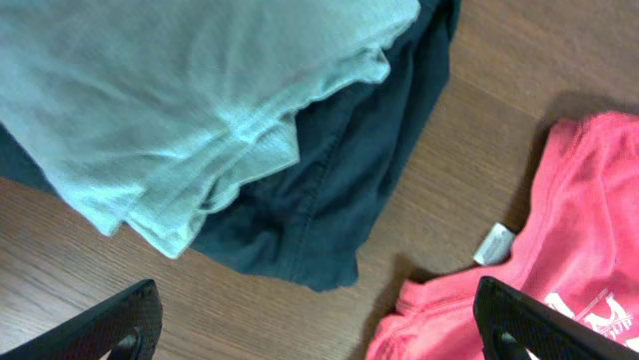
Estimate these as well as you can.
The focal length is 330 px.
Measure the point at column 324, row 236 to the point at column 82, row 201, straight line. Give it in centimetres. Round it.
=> 12
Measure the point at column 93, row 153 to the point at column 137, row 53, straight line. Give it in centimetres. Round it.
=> 5
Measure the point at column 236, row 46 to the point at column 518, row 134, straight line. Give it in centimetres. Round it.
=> 22
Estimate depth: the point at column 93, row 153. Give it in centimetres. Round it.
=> 14
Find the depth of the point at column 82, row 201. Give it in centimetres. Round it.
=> 14
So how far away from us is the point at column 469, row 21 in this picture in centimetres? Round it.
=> 24
